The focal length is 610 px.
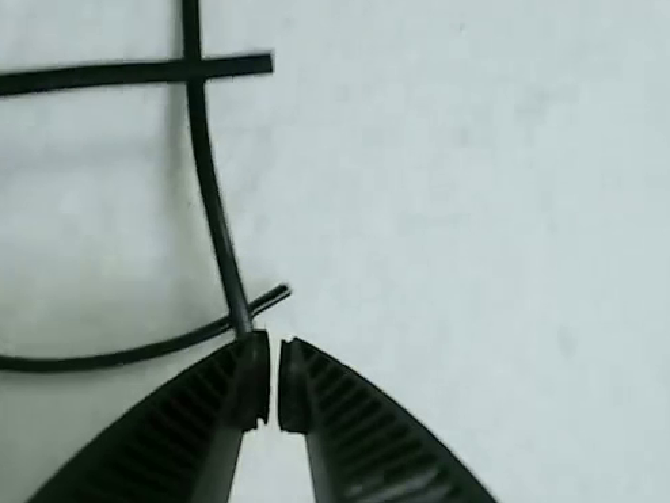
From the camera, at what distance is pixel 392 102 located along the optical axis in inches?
7.46

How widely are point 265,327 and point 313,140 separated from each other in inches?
2.21

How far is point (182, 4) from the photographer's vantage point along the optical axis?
0.174 m

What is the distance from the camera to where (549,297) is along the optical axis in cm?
18.8

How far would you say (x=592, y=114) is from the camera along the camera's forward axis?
21.2cm

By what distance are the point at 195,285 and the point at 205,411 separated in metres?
0.057

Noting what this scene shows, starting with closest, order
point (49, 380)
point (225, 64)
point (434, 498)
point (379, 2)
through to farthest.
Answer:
point (434, 498), point (49, 380), point (225, 64), point (379, 2)

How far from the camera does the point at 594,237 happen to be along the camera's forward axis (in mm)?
199

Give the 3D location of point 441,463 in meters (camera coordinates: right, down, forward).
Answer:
(0.016, 0.032, 0.094)

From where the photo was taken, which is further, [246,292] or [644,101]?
[644,101]

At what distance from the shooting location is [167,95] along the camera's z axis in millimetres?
167

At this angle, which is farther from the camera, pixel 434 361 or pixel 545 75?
pixel 545 75

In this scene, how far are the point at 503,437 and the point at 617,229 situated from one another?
0.256 feet

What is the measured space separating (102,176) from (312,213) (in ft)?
0.185

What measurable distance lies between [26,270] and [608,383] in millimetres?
163

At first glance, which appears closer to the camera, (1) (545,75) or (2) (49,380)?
(2) (49,380)

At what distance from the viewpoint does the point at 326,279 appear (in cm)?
16.7

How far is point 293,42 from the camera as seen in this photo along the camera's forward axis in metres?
0.184

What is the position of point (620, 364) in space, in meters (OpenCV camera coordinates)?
(0.084, 0.034, 0.190)

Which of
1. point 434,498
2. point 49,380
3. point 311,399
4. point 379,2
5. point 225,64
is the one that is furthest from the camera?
point 379,2

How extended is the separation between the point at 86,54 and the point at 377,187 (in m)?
0.088

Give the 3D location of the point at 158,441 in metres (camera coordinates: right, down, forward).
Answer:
(-0.028, 0.030, 0.095)

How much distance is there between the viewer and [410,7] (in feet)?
0.659
